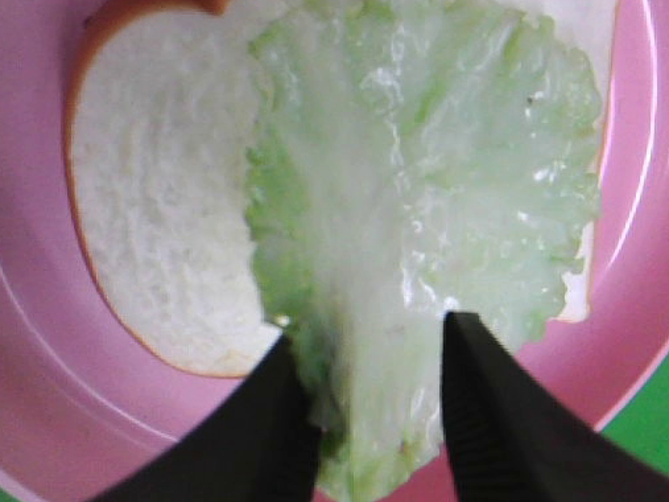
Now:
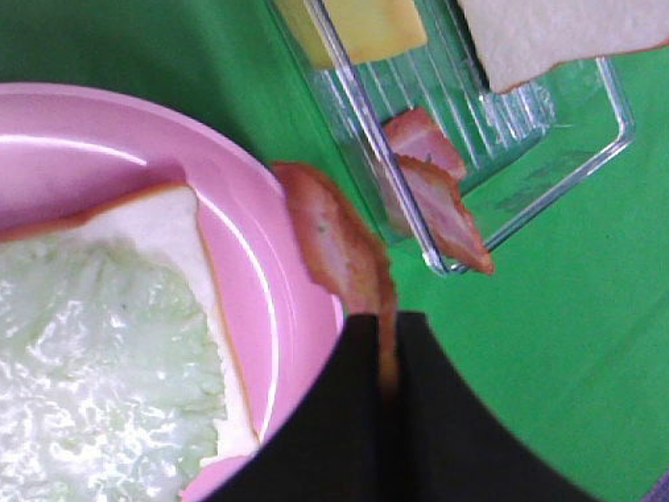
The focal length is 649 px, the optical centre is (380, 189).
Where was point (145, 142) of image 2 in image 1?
out of view
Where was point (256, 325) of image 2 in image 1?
[619, 165]
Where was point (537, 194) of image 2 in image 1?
out of view
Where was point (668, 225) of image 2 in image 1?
out of view
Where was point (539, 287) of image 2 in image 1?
out of view
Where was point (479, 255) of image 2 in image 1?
out of view
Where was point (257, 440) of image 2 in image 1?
[589, 308]
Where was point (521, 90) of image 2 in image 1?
out of view
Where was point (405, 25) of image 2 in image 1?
out of view
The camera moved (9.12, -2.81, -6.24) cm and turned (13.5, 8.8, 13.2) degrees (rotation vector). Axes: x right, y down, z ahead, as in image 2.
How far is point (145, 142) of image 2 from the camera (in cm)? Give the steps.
Match in image 1: out of view, so can't triangulate
Estimated depth ≈ 22.7 cm
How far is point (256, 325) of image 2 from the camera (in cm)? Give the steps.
Match in image 1: (619, 165)
Lens distortion: small
With the camera's turn undone = (619, 165) rotated by (-13.5, -8.8, -13.2) degrees = (519, 275)
Disparity in x = 519 - 256 = 263 px
Pixels from centre = 519 - 380 = 139 px
Depth = (focal length × move right - pixels from centre × move ahead) / disparity = (649 × 9.12 - 139 × (-6.24)) / 263 = (5918.88 - (-867.36)) / 263 = 6786.24 / 263 = 25.8 cm
